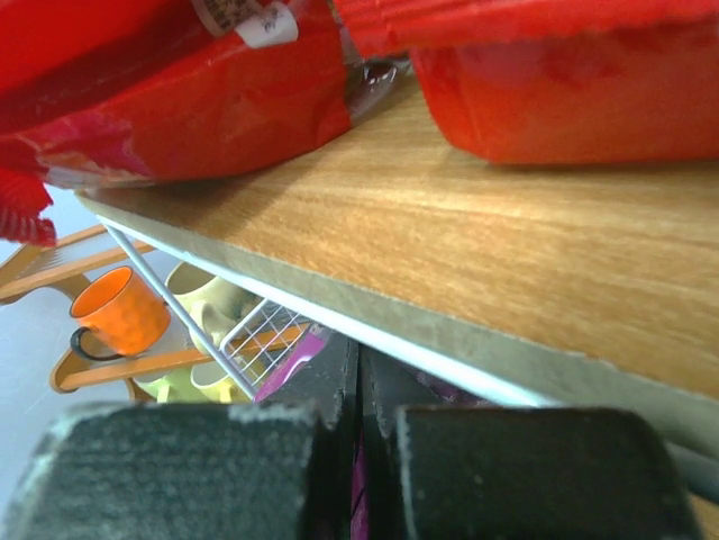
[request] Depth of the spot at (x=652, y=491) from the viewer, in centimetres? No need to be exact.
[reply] It's 3 cm away.
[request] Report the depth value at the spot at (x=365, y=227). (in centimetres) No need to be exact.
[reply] I'd say 7 cm.
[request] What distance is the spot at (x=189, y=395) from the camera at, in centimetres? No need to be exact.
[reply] Somewhere near 58 cm.
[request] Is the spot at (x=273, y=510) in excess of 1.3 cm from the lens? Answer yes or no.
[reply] Yes
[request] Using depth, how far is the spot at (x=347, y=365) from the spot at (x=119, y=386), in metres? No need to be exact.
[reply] ~0.78 m
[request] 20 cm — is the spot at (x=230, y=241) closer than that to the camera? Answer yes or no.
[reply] Yes
